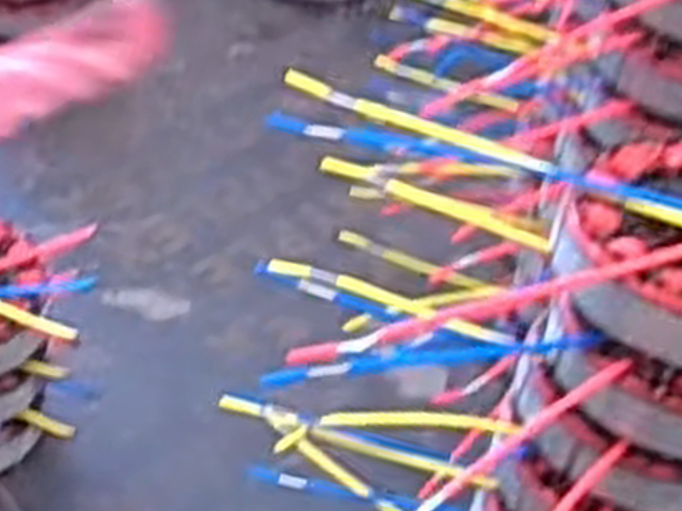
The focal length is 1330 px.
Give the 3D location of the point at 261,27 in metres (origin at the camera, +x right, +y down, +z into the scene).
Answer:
(-0.056, -0.161, 0.931)

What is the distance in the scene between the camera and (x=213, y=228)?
0.76m

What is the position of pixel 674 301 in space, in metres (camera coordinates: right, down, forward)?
(0.094, 0.012, 0.390)

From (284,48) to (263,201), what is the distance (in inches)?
6.43

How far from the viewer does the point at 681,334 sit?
0.40 meters

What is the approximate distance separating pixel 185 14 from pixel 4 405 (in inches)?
16.66

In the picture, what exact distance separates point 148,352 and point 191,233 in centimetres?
9.9

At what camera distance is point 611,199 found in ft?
1.36

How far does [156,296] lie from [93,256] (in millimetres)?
45

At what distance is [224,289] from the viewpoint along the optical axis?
0.72 meters

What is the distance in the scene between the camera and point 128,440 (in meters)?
0.64

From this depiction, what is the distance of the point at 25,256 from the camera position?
58.4 centimetres

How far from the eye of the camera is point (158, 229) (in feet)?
2.48

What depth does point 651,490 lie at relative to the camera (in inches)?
17.32

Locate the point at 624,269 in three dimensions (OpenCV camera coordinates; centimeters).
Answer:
(8.1, 0.4, 39.5)

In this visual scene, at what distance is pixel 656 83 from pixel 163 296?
0.944 ft

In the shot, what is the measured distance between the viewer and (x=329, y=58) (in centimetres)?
90.5
